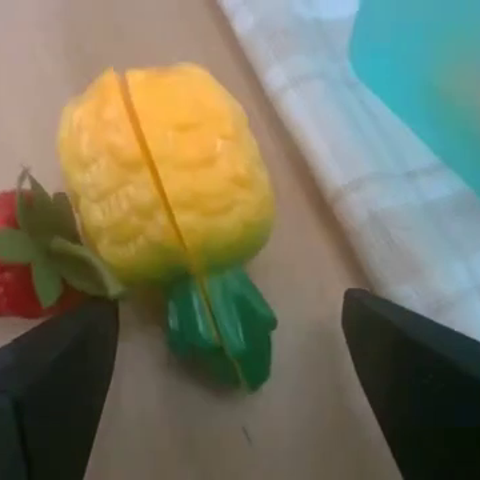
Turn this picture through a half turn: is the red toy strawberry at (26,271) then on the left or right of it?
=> Right.
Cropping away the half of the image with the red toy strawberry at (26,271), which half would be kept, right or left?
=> Right.
